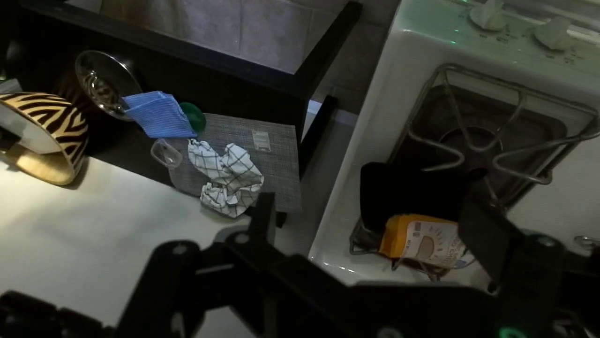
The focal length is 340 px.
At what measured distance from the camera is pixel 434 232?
582 mm

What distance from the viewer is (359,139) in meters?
0.568

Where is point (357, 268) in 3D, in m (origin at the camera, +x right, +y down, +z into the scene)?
(0.135, 0.237, 0.830)

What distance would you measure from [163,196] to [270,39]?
73.1 centimetres

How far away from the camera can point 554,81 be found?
42.0cm

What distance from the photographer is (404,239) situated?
60.0cm

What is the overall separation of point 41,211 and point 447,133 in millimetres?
1267

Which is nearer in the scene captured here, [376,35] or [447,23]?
[447,23]

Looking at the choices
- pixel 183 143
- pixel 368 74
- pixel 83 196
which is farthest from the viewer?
pixel 368 74

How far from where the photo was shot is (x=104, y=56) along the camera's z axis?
2.734 ft

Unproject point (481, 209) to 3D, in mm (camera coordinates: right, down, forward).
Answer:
(75, 16, 143)

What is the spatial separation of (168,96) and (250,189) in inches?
13.27

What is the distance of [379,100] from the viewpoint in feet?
1.675

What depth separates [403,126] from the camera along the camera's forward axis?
53.2 centimetres

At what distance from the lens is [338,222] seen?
73.4 centimetres

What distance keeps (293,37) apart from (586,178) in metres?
1.085

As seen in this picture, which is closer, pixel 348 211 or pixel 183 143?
pixel 348 211

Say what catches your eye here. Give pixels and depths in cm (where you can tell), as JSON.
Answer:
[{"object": "grey placemat", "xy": [278, 173], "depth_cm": 95.6}, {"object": "blue cloth", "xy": [160, 114], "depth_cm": 90.1}, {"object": "orange-and-white bag", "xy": [429, 239], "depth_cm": 59.5}, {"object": "zebra-striped bowl", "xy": [58, 122]}, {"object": "steel lid", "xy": [107, 84], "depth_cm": 89.8}, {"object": "dark bench", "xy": [243, 94], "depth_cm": 81.8}]
